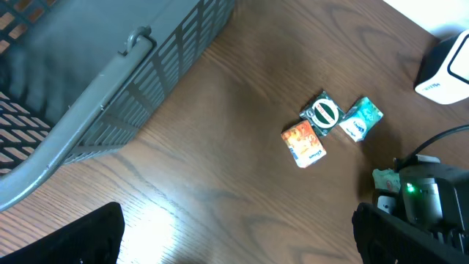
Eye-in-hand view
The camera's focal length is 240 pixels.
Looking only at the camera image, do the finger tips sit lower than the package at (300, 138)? yes
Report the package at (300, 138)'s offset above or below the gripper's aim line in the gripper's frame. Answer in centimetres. down by 12.6 centimetres
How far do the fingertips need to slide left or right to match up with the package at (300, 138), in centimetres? right by 11.6 centimetres
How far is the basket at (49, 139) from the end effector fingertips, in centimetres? 14.9 centimetres
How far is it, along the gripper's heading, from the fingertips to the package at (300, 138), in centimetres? 31.0 centimetres
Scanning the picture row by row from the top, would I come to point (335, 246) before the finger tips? no
